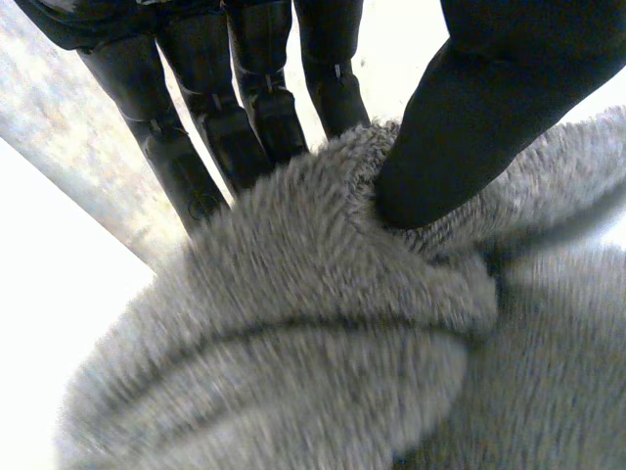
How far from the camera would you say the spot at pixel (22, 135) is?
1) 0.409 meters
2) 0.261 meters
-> 1)
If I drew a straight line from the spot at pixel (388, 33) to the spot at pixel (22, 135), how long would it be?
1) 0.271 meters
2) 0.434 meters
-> 2)
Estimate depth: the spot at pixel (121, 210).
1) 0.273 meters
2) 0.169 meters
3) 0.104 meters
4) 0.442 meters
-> 4)
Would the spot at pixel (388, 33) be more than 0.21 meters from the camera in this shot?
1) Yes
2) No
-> 1)
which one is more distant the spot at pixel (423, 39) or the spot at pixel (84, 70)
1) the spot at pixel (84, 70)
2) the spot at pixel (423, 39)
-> 2)
